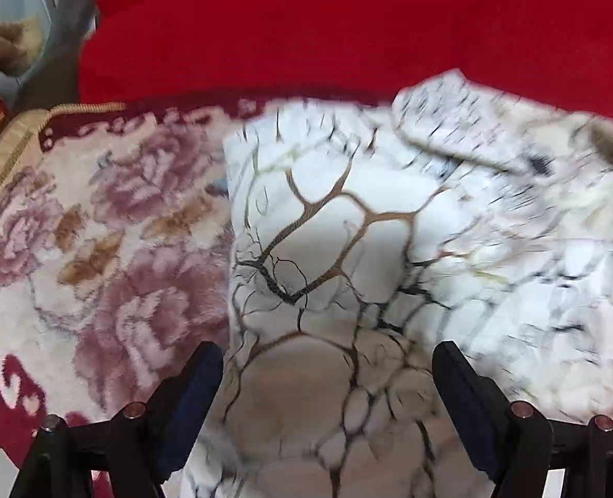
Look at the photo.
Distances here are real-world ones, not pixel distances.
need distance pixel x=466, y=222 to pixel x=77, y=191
383 millimeters
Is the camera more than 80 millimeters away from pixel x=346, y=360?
yes
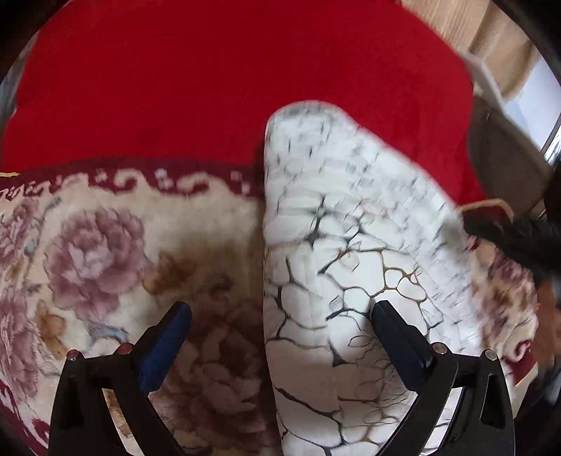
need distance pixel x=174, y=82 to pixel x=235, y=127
125 millimeters
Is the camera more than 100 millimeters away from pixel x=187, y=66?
yes
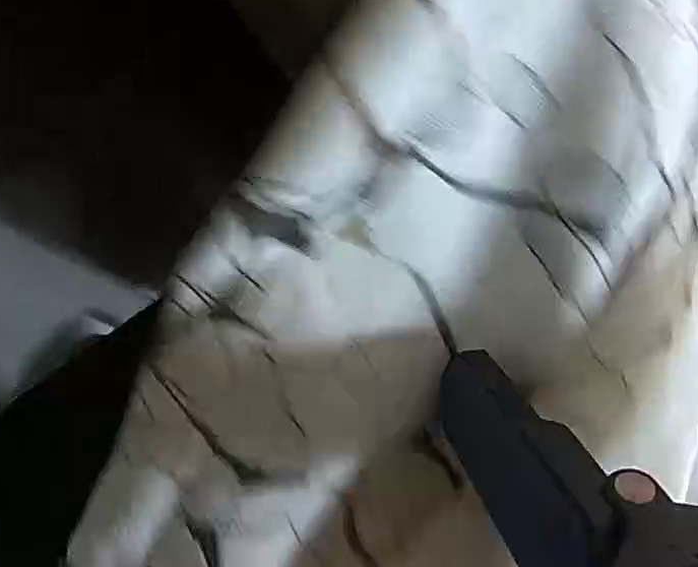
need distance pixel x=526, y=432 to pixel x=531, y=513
12 millimeters
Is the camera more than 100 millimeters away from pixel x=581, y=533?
no
